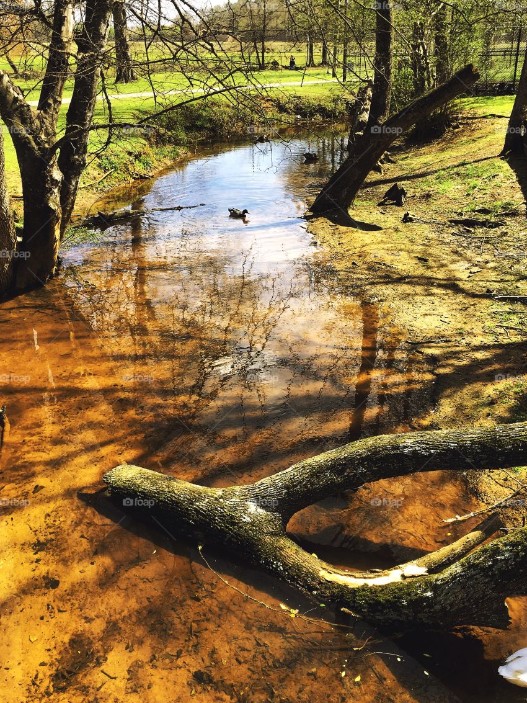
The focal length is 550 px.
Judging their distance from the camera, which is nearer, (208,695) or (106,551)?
(208,695)

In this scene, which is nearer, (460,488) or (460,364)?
(460,488)

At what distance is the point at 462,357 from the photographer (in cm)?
608

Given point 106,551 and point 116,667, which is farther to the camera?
point 106,551

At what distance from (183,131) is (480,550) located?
61.2 feet

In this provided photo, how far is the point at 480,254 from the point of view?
8920 millimetres

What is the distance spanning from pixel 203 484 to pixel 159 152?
14814 mm

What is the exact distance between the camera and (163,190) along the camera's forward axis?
1393 cm

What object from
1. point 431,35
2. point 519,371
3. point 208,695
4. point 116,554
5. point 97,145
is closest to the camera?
point 208,695

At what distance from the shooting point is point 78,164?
8.38 meters

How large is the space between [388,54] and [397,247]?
12.9 feet

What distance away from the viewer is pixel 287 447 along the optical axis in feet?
16.1

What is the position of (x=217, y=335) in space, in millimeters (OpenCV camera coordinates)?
(-583, -203, 6864)

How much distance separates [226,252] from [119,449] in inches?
220

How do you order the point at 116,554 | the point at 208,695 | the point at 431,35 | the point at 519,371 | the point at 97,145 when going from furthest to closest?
the point at 431,35 > the point at 97,145 > the point at 519,371 > the point at 116,554 > the point at 208,695

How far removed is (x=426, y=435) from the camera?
4.10m

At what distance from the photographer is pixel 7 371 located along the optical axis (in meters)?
6.06

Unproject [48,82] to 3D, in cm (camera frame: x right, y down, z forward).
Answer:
(-316, -394, 788)

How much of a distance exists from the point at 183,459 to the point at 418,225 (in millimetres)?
7756

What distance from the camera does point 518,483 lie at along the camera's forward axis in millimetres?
4401

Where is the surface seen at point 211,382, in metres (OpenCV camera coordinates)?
(-0.56, 0.33, 5.85)

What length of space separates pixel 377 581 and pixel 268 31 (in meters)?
5.38

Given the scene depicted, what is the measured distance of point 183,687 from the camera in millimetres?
3061
